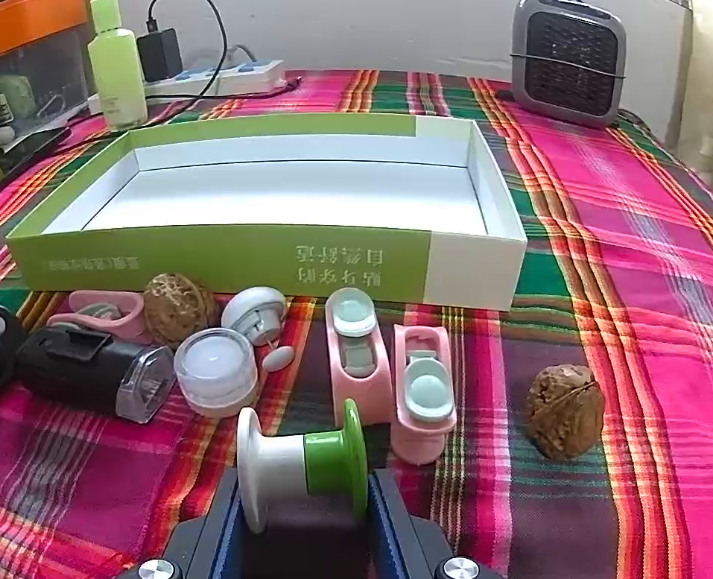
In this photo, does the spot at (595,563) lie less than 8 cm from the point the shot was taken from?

No

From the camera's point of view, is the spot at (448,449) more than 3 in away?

Yes

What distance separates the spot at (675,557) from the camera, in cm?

10.0 cm

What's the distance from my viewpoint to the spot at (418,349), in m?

0.144 m

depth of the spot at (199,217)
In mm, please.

248 mm

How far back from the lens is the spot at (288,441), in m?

0.106 m

